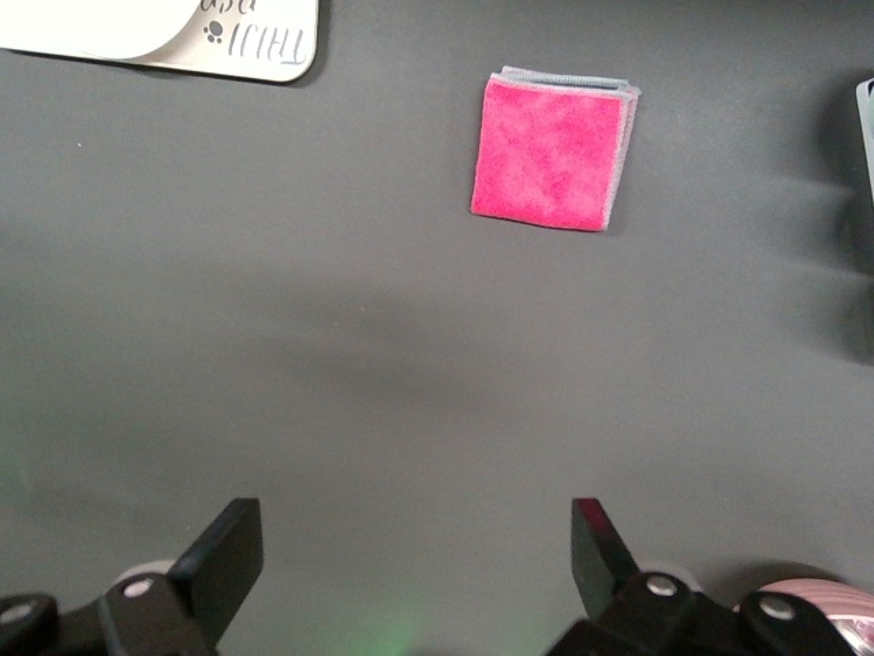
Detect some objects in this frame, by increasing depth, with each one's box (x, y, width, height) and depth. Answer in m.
1. pink folded cloth: [471, 67, 168, 164], 0.445 m
2. white plastic object: [0, 0, 318, 82], 0.487 m
3. white plate: [70, 0, 128, 60], 0.517 m
4. white plastic object: [113, 559, 62, 26], 0.687 m

